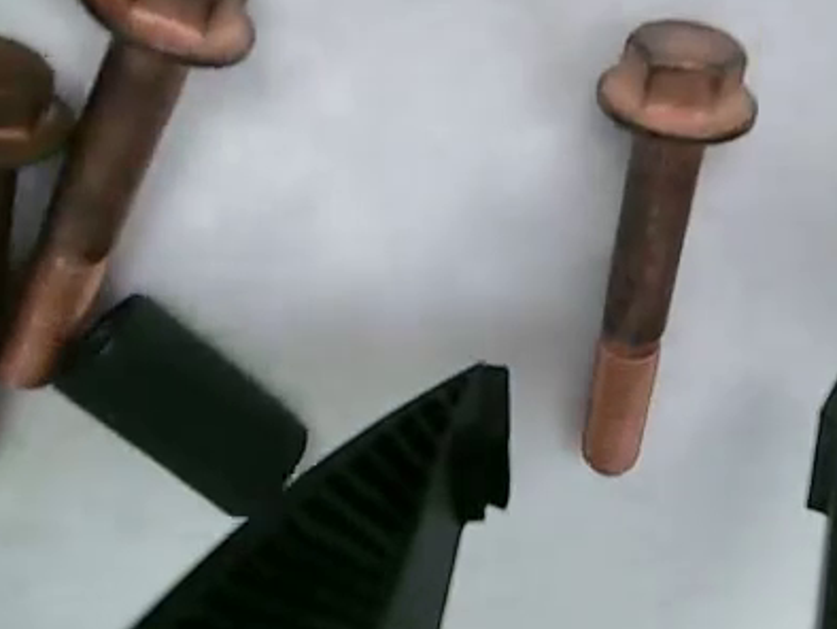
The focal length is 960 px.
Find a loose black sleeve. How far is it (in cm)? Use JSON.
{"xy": [183, 400], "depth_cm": 14.2}
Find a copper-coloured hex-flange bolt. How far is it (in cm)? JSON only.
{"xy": [651, 222], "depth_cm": 13.4}
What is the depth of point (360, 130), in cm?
13.7
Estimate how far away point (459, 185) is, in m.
0.142
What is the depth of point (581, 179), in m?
0.142
